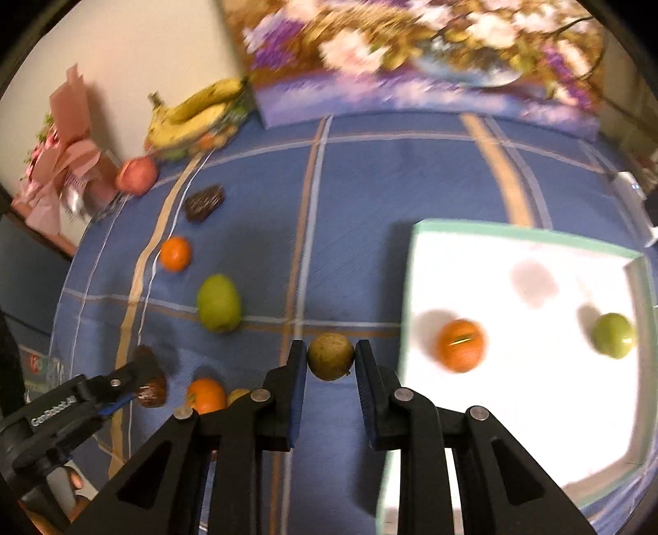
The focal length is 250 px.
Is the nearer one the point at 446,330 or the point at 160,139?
the point at 446,330

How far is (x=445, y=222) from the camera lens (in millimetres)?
168

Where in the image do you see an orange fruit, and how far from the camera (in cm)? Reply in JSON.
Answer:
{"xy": [461, 345], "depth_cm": 13.0}

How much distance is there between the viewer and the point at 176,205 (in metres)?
0.301

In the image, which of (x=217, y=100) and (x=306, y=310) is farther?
(x=217, y=100)

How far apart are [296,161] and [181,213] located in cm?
16.9

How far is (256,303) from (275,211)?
97 millimetres

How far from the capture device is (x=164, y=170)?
1.232 feet

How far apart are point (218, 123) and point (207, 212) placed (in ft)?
0.571

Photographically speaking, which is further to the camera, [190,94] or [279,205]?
[190,94]

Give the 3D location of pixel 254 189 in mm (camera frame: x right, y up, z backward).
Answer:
(-84, 107, -267)

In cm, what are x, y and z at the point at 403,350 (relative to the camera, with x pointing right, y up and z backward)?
(4.6, -4.1, -14.6)

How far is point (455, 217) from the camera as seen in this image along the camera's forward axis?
194 millimetres

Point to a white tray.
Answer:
[415, 268]

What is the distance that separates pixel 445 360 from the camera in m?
0.134

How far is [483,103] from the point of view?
0.235 metres

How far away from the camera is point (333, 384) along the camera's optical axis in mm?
166

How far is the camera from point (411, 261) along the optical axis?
166mm

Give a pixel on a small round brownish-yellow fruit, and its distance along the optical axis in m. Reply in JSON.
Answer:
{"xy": [331, 356], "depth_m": 0.112}

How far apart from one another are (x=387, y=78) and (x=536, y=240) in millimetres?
270
